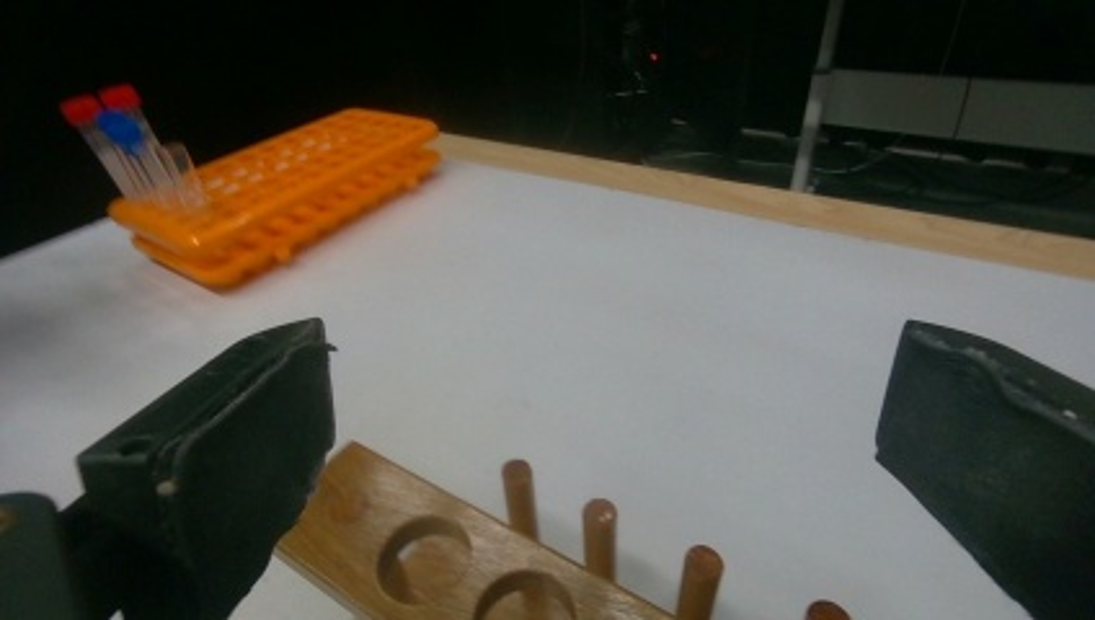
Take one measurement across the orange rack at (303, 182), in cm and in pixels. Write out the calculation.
Actual span ≈ 23.0 cm
Opposite edges: (148, 254), (424, 143)
Span in the image = √((424 − 148)² + (254 − 143)²) = 297 px
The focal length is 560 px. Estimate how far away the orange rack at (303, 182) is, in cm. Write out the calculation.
Depth = focal length × actual span ÷ span in the image = 560 × 23.0 ÷ 297 = 43.4 cm
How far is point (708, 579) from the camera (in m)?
0.133
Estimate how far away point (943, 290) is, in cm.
33.9
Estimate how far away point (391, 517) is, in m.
0.146
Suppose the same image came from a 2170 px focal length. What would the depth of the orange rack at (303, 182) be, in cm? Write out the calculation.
Depth = focal length × actual span ÷ span in the image = 2170 × 23.0 ÷ 297 = 168.0 cm
